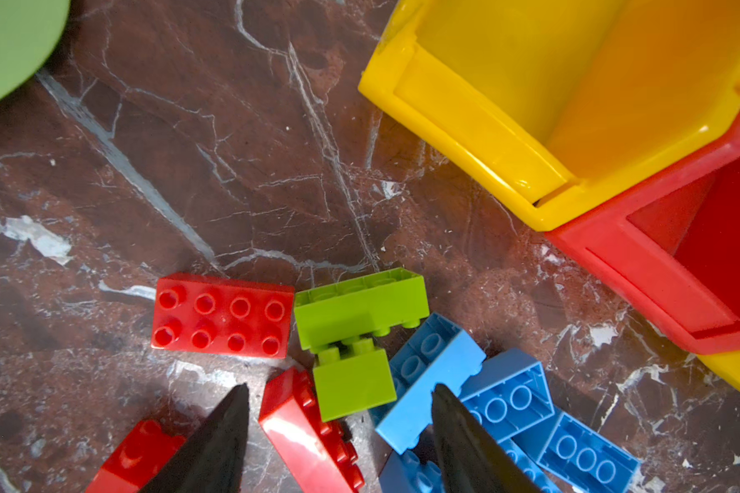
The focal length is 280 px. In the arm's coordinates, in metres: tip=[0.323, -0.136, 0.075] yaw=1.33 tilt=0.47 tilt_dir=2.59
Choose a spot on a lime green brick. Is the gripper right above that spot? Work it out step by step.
Lime green brick: pixel (353, 308)
Where the gripper would land: (327, 371)
Gap right in the picture: about 0.014 m
Gap up in the picture: about 0.021 m
Picture right, in the arm's axes = (cos(yaw), sin(yaw)) = (cos(1.33), sin(1.33)) = (0.238, 0.971)
Picture up, in the arm's axes = (-sin(yaw), cos(yaw)) = (-0.971, 0.238)
Move = gap right * picture right + gap up * picture up = 0.014 * (0.238, 0.971) + 0.021 * (-0.971, 0.238) = (-0.017, 0.019) m
New position = tip + move = (0.323, -0.136) + (-0.017, 0.019) = (0.306, -0.117) m
Distance to move = sqrt((-0.017)^2 + 0.019^2) = 0.025 m
Lined up (within 0.02 m)? 0.025 >= 0.02, so no
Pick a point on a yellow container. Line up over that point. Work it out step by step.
Yellow container: pixel (563, 91)
Where the gripper would land: (327, 371)
Gap right in the picture: about 0.152 m
Gap up in the picture: about 0.136 m
Picture right, in the arm's axes = (cos(yaw), sin(yaw)) = (cos(1.33), sin(1.33)) = (0.238, 0.971)
Picture up, in the arm's axes = (-sin(yaw), cos(yaw)) = (-0.971, 0.238)
Move = gap right * picture right + gap up * picture up = 0.152 * (0.238, 0.971) + 0.136 * (-0.971, 0.238) = (-0.096, 0.180) m
New position = tip + move = (0.323, -0.136) + (-0.096, 0.180) = (0.227, 0.044) m
Distance to move = sqrt((-0.096)^2 + 0.180^2) = 0.204 m
Already lined up (within 0.02 m)? 0.204 >= 0.02, so no
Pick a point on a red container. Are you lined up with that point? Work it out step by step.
Red container: pixel (669, 263)
Where the gripper would land: (327, 371)
Gap right in the picture: about 0.170 m
Gap up in the picture: about 0.041 m
Picture right, in the arm's axes = (cos(yaw), sin(yaw)) = (cos(1.33), sin(1.33)) = (0.238, 0.971)
Picture up, in the arm's axes = (-sin(yaw), cos(yaw)) = (-0.971, 0.238)
Move = gap right * picture right + gap up * picture up = 0.170 * (0.238, 0.971) + 0.041 * (-0.971, 0.238) = (0.001, 0.175) m
New position = tip + move = (0.323, -0.136) + (0.001, 0.175) = (0.324, 0.039) m
Distance to move = sqrt(0.001^2 + 0.175^2) = 0.175 m
Lined up (within 0.02 m)? 0.175 >= 0.02, so no
